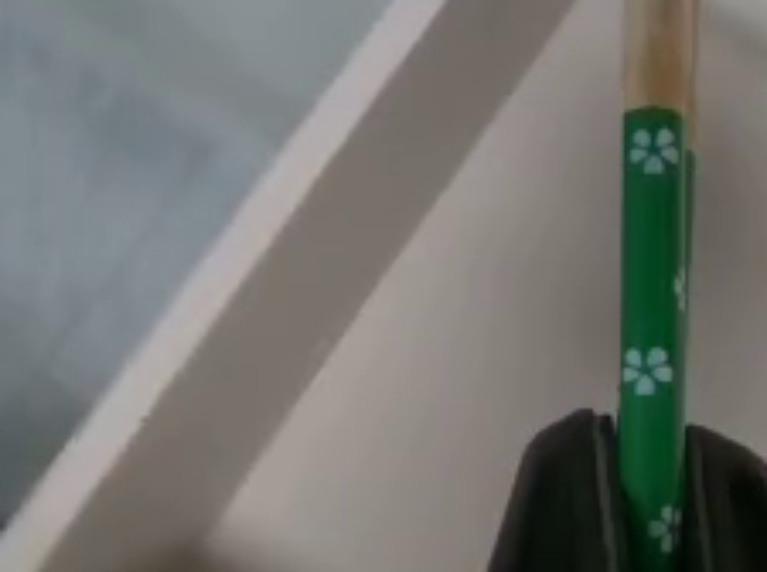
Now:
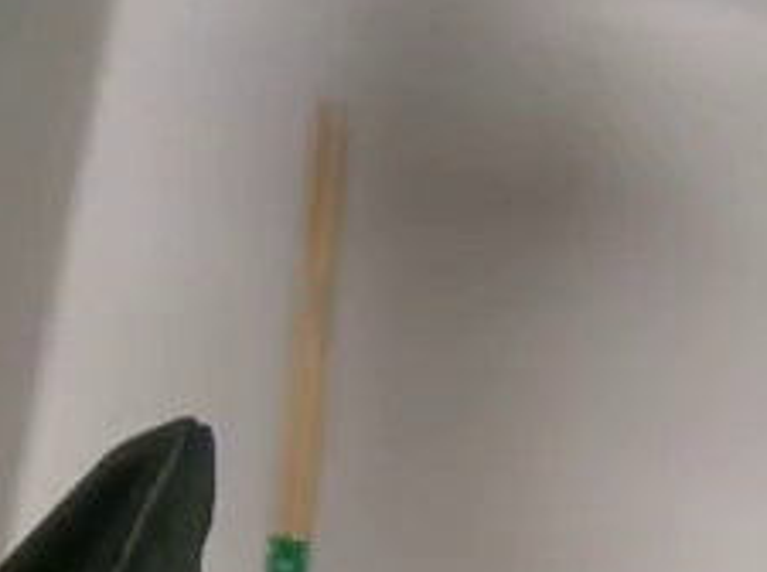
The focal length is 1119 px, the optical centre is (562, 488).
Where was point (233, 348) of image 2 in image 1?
[543, 272]
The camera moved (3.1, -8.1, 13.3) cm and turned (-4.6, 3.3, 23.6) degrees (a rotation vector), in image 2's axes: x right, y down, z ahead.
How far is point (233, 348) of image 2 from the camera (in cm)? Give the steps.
In image 1: (543, 272)
Lens distortion: small
Without the rotation = (543, 272) rotated by (4.6, -3.3, -23.6) degrees = (374, 218)
Disparity in x = 374 - 233 = 141 px
Pixels from centre = 374 - 562 = -188 px
Depth = (focal length * move right - pixels from centre * move ahead) / disparity = (1119 * 3.1 - (-188) * 13.3) / 141 = (3468.9 - (-2500.4)) / 141 = 5969.3 / 141 = 42.3 cm
